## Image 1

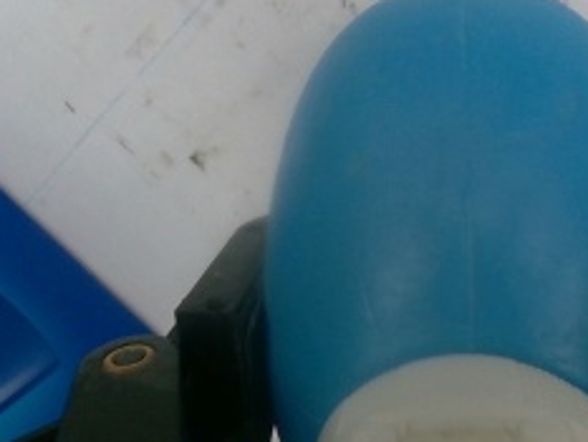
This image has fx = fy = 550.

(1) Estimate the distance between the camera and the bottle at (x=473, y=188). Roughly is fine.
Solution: That's 7cm.
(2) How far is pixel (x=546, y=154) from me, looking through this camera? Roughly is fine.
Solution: Around 7cm.
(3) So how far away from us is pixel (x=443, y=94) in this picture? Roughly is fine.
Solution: Roughly 8cm from the viewpoint.
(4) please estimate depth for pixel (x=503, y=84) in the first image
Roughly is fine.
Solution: About 7cm.
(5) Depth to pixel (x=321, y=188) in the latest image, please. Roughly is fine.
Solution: It's about 8cm away.
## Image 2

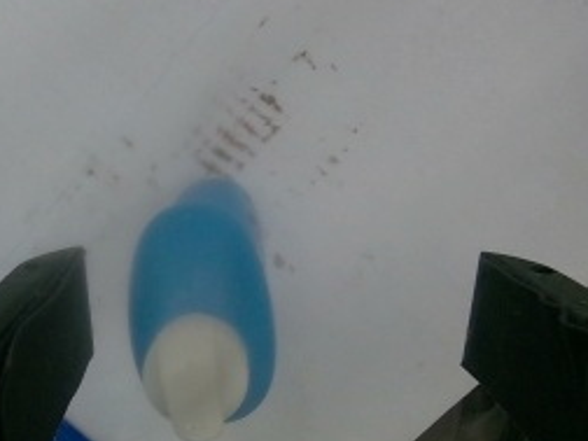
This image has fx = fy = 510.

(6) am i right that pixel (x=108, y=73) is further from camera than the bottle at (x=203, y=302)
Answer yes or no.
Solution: Yes.
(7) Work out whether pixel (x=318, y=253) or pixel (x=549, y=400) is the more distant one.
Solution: Pixel (x=318, y=253) is deeper.
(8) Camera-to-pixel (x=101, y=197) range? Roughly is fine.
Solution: Maybe 32cm.
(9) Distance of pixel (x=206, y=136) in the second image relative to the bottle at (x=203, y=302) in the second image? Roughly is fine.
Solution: Close to 18cm.
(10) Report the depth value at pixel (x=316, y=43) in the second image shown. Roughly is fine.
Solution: Around 32cm.
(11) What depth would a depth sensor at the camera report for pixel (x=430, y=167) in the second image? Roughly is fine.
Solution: Around 34cm.
